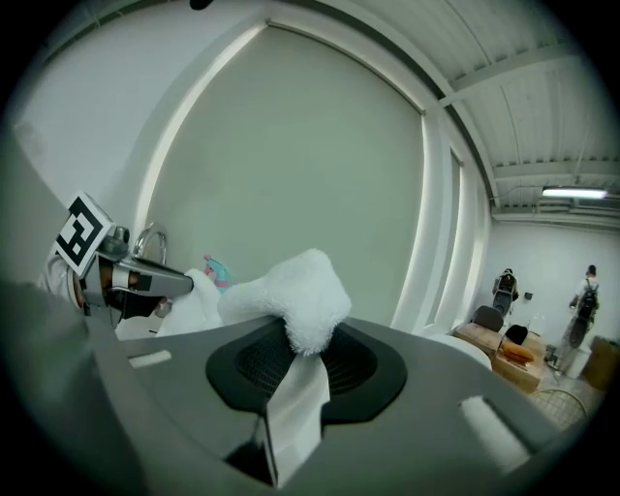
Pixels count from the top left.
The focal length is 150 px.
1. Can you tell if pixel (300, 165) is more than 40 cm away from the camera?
Yes
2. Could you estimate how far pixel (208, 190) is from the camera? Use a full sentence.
The image puts pixel (208, 190) at a depth of 47.4 cm.
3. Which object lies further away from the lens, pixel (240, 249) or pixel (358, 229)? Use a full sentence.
Looking at pixel (240, 249) and pixel (358, 229), the one further back is pixel (358, 229).
